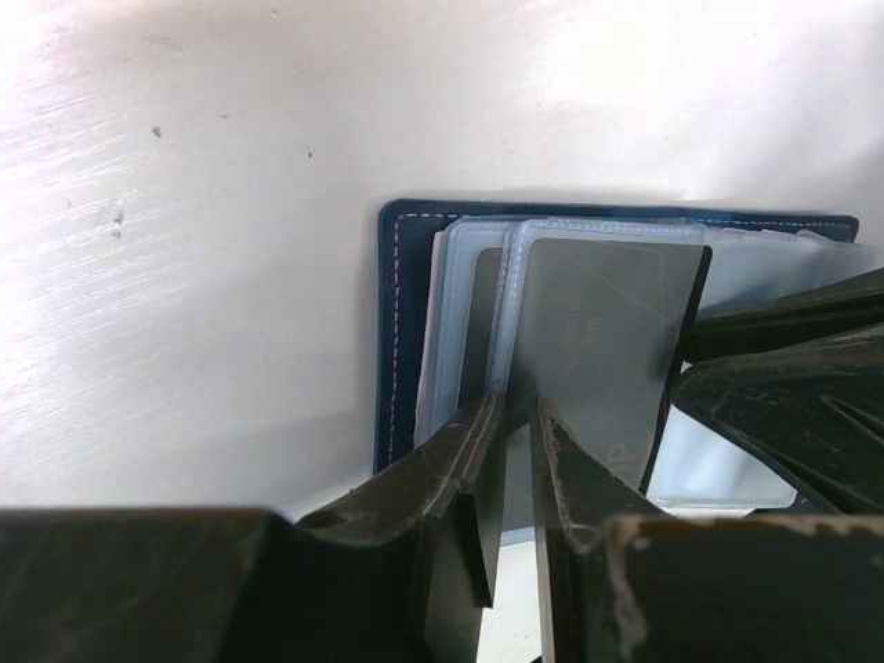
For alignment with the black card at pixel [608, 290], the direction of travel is right.
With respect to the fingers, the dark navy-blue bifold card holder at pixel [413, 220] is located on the left.
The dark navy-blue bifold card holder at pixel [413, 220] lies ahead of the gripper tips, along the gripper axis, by 0.9 inches.
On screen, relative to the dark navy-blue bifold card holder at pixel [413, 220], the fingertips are lower.
